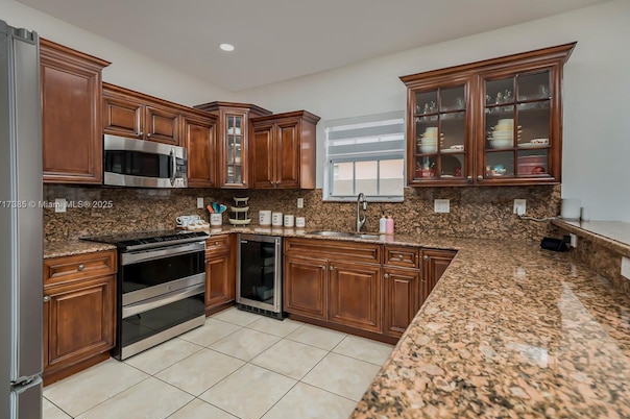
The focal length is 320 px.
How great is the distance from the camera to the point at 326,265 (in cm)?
305

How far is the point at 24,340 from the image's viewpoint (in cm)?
114

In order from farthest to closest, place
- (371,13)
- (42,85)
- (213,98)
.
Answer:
(213,98)
(371,13)
(42,85)

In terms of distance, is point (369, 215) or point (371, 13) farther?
point (369, 215)

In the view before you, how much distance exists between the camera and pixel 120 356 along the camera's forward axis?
2452mm

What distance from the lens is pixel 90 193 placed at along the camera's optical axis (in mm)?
2832

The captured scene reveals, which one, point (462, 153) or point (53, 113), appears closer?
point (53, 113)

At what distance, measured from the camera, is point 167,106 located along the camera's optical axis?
3.17m

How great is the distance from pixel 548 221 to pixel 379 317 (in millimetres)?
1618

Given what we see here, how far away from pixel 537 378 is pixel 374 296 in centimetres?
224

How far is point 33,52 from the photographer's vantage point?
1.12 metres

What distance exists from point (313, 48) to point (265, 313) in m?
2.81

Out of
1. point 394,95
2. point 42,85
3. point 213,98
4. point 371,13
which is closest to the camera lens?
point 42,85

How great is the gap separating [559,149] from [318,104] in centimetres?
244

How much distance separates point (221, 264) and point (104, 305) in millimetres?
1185

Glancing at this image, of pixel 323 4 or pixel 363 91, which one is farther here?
pixel 363 91

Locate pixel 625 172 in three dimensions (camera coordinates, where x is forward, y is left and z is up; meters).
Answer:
(2.42, -2.37, 0.28)

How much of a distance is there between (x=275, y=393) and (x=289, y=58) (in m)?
3.13

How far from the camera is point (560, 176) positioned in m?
2.35

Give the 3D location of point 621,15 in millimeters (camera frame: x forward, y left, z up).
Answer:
(2436, -2368, 1506)

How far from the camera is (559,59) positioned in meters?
2.34

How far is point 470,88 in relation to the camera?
263 centimetres

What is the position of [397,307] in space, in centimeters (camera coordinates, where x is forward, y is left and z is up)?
(274, -71, -85)
